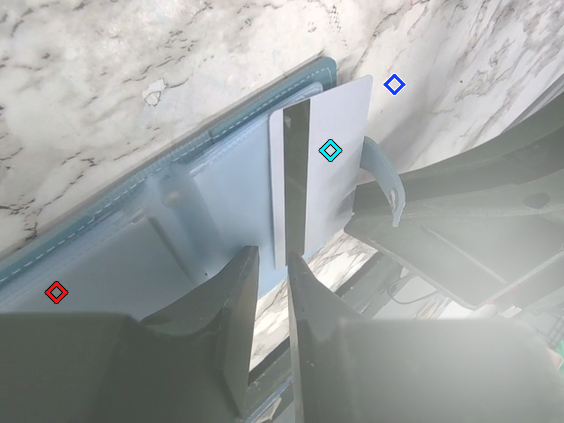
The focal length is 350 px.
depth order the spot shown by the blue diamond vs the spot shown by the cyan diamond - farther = the spot shown by the blue diamond
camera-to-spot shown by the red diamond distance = 4in
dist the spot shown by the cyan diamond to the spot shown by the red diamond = 4in
